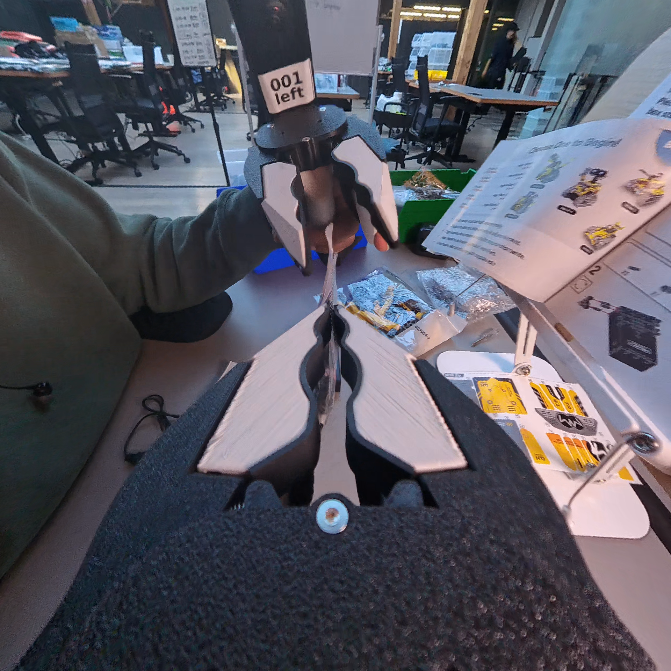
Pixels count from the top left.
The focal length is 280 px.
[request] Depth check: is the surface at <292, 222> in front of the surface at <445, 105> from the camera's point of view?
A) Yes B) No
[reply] A) Yes
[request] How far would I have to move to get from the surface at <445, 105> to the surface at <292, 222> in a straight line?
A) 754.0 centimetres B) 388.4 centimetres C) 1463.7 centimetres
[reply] B) 388.4 centimetres
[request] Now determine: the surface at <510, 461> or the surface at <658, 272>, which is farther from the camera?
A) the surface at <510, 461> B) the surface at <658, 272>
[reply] B) the surface at <658, 272>
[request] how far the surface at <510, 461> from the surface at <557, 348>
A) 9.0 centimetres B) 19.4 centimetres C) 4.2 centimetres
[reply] B) 19.4 centimetres
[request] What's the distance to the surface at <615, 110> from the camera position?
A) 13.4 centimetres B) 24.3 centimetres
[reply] B) 24.3 centimetres
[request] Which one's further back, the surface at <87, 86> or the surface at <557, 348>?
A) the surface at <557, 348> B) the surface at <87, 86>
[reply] B) the surface at <87, 86>
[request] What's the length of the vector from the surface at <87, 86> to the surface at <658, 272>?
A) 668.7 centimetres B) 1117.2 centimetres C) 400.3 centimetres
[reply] C) 400.3 centimetres
